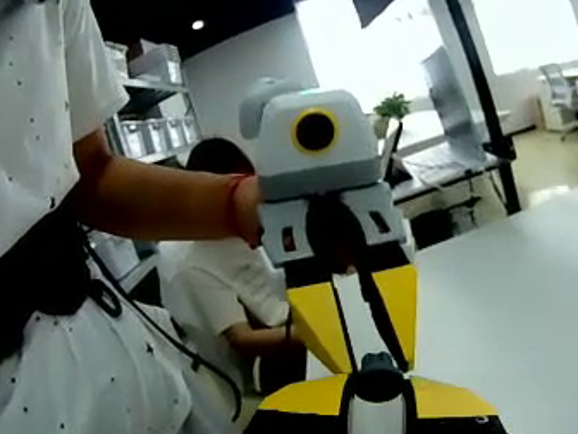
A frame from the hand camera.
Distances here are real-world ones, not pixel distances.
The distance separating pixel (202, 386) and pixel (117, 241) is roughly 161.1 cm.
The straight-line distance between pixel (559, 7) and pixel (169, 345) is 523.9 cm.
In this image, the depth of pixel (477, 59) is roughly 75.7 cm.
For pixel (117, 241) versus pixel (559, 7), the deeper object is pixel (559, 7).
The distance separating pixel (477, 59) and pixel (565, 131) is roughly 350.9 cm.
